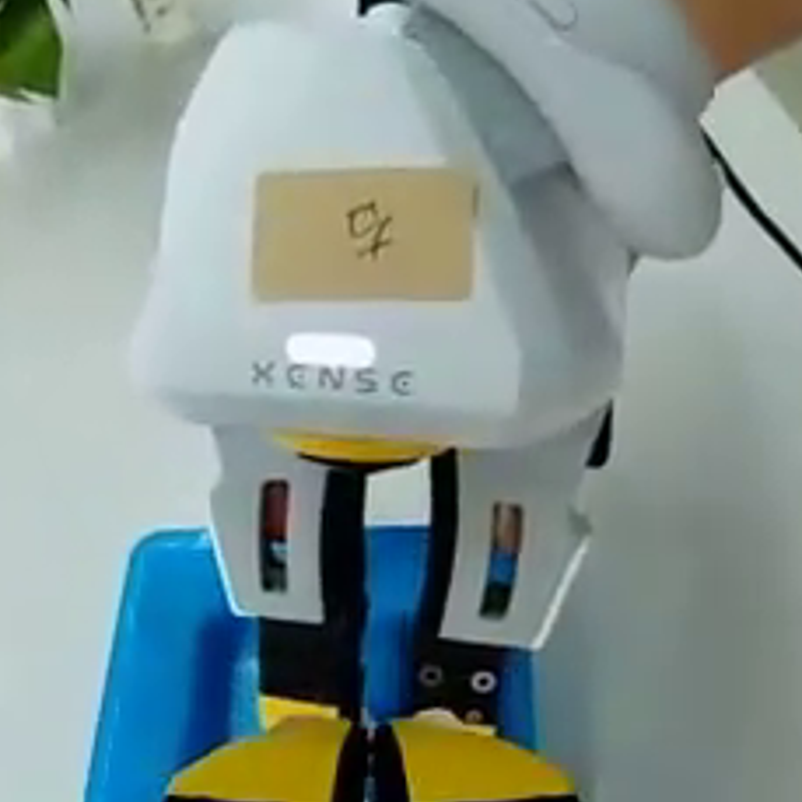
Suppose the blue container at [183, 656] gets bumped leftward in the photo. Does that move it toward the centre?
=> No.
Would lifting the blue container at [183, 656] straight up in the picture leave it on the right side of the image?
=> No.
